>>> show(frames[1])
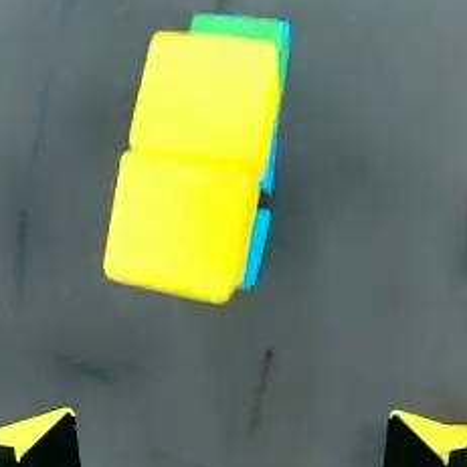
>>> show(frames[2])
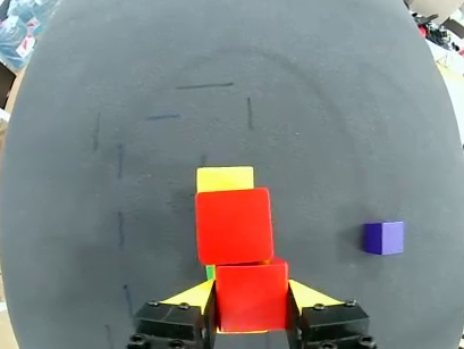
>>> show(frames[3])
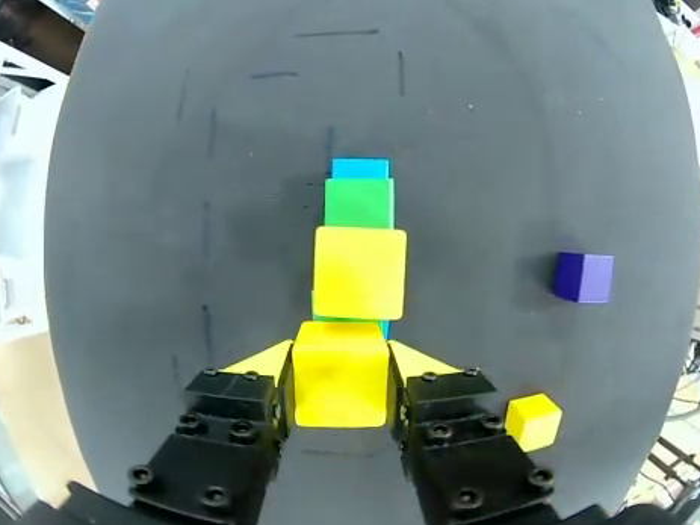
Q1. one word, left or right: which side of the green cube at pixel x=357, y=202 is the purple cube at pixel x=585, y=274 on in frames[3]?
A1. Right

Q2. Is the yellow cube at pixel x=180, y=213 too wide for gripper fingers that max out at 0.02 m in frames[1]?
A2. Yes

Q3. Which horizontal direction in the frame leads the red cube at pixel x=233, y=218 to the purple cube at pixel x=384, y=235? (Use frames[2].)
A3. Right

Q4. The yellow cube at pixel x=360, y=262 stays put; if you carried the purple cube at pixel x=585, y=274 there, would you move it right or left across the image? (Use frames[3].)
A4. Left

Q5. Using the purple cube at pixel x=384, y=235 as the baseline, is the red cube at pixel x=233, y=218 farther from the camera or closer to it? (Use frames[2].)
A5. Closer

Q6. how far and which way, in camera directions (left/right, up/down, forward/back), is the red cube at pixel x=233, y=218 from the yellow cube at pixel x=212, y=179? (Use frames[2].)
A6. 0.013 m to the right, 0.018 m down, 0.033 m back

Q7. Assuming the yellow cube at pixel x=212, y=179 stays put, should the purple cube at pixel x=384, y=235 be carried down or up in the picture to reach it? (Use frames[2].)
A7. Up

